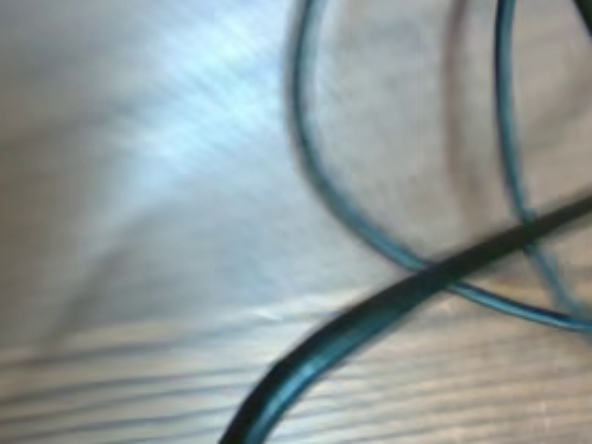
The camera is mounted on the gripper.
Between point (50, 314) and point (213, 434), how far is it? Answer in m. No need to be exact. 0.06 metres
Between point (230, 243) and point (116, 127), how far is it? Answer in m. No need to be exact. 0.04 metres
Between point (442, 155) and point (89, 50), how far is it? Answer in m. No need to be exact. 0.10 metres
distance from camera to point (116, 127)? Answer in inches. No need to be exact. 7 inches
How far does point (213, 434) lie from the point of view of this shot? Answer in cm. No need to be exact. 20 centimetres
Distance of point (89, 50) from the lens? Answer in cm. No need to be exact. 18 centimetres
